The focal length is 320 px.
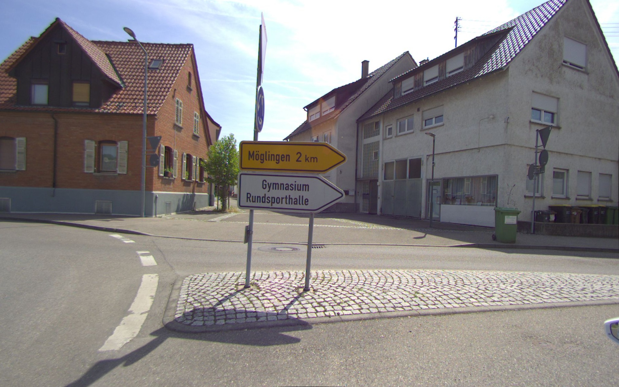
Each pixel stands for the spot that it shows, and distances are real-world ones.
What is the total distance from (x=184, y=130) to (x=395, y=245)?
49.4 feet

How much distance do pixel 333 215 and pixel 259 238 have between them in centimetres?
782

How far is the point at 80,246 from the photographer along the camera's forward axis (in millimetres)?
6955

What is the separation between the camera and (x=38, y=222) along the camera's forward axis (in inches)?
427

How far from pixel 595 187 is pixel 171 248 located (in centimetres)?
1978

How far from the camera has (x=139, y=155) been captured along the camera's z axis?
1521 cm

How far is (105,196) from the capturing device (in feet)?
49.3

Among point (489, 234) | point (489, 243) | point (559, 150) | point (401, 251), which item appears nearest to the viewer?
point (401, 251)

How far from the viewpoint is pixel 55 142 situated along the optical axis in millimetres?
15088

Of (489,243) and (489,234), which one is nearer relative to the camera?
(489,243)

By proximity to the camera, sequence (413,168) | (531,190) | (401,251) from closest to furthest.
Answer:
(401,251) → (531,190) → (413,168)

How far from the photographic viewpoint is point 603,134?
16.0 metres

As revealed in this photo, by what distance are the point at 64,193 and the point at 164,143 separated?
5038 mm

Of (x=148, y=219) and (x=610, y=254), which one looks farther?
(x=148, y=219)

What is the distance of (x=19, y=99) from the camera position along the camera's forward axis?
15.1m

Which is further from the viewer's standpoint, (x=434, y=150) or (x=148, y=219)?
(x=434, y=150)

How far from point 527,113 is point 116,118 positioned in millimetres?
18811

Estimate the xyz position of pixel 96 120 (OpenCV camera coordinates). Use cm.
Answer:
(-1023, -344, 1511)

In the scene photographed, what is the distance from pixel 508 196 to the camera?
13.2 metres

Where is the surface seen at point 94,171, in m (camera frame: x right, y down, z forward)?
(-10.34, -1.14, 15.12)

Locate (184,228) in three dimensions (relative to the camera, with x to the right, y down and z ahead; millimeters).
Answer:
(-4180, 1039, 10397)

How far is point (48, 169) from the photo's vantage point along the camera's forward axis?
15.2m

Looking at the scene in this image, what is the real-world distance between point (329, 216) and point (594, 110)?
45.7 ft
